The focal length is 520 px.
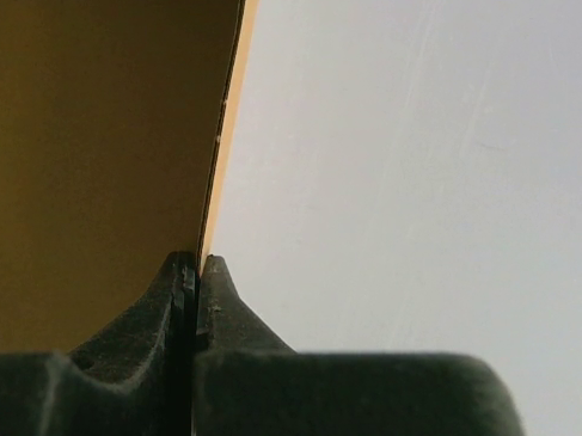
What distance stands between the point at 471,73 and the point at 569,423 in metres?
0.408

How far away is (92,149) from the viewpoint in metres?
0.160

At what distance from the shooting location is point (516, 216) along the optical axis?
564 mm

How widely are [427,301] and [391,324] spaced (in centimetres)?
5.0

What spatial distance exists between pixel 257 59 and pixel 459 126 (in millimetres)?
216

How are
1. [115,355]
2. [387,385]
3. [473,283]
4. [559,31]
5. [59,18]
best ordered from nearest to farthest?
1. [387,385]
2. [115,355]
3. [59,18]
4. [559,31]
5. [473,283]

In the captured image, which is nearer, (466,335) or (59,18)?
(59,18)

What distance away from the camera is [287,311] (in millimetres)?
646

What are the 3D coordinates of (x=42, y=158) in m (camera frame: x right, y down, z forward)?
(-0.083, -0.020, 0.163)

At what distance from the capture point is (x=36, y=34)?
0.157 meters

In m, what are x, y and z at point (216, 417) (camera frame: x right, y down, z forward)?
(-0.005, 0.012, 0.032)

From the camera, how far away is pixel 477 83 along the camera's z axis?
526 millimetres

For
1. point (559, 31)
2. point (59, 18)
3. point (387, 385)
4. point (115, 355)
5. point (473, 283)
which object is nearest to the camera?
point (387, 385)

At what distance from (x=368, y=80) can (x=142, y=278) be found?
427 millimetres

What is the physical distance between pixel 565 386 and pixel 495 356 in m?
0.078

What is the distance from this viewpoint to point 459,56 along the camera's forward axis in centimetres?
52.0

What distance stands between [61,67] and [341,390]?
158mm

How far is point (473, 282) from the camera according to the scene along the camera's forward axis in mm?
595

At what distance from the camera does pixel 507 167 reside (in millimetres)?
549

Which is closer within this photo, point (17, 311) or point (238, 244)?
point (17, 311)

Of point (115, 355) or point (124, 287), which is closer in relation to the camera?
point (115, 355)

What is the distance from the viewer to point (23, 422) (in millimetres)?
30

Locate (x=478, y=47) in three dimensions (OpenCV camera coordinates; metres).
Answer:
(0.176, -0.163, 0.515)
